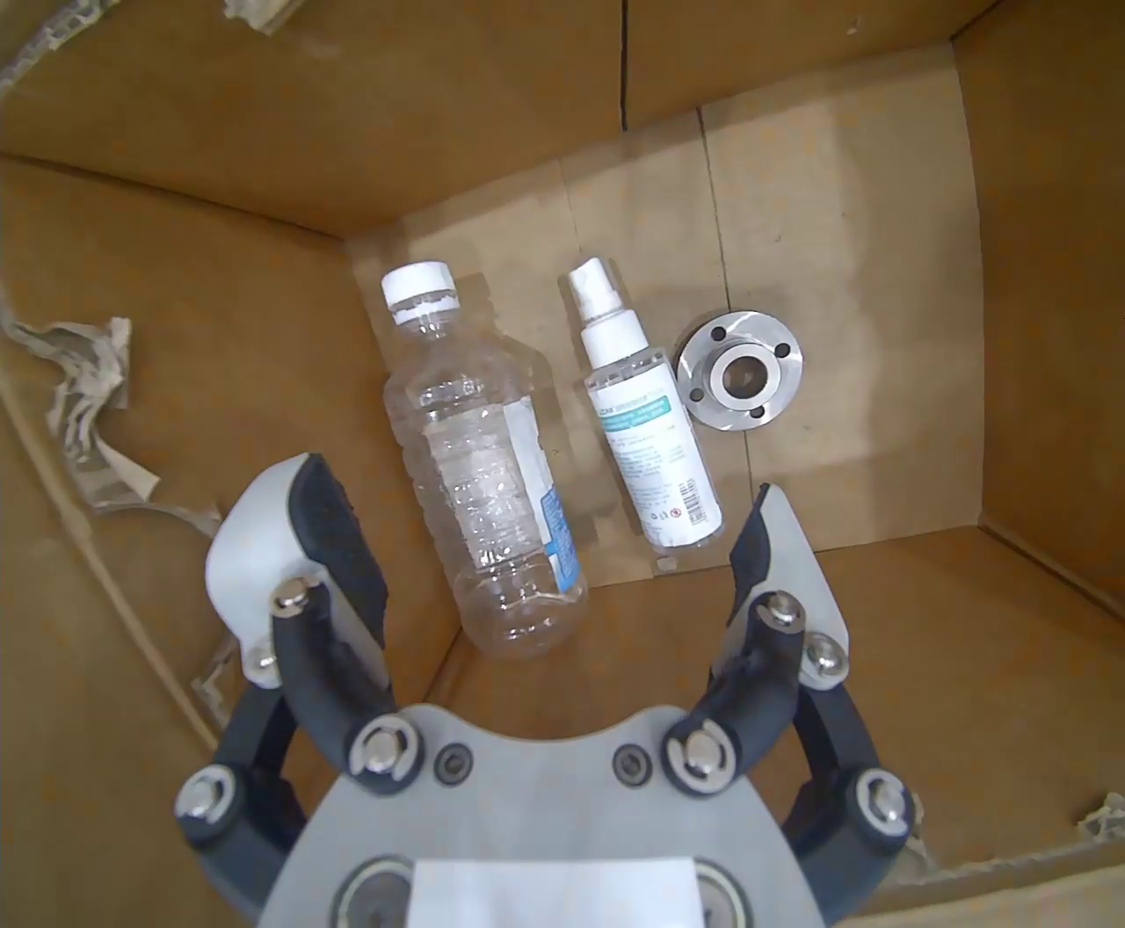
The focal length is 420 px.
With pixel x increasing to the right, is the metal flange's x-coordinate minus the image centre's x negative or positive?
positive

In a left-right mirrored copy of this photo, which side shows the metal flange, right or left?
left

